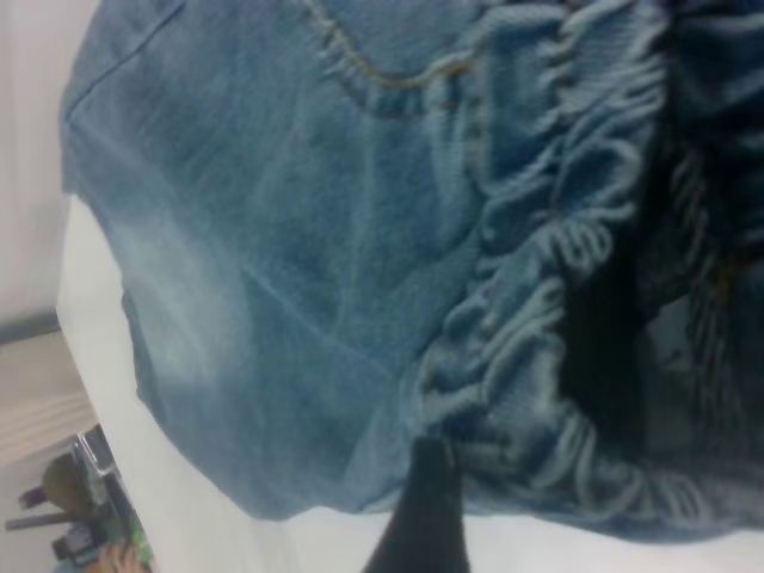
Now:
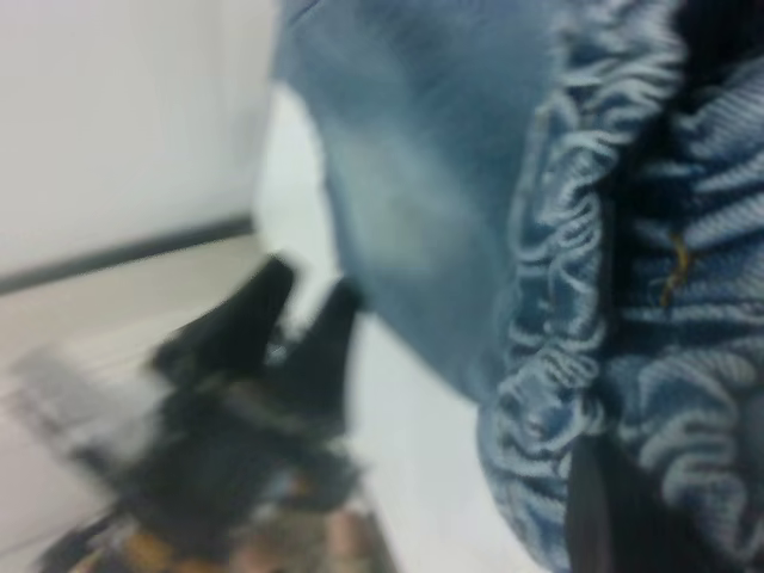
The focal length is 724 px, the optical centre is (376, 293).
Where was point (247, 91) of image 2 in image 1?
[37, 189]
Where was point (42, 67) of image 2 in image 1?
out of view
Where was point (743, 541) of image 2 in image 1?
on the gripper
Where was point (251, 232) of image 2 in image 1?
[53, 331]
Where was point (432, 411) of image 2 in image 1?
[233, 524]
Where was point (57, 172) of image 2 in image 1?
out of view
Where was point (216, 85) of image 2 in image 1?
[0, 184]
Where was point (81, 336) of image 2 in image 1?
out of view
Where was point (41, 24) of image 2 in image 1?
out of view
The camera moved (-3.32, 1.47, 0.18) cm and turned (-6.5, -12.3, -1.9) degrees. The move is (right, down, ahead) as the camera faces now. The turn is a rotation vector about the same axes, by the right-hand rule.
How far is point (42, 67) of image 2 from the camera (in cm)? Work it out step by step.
In image 1: out of view, so can't triangulate
Estimated depth: about 57.5 cm
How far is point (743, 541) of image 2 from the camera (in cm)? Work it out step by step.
In image 1: it moves with the camera, so can't triangulate
Estimated depth: about 11.0 cm
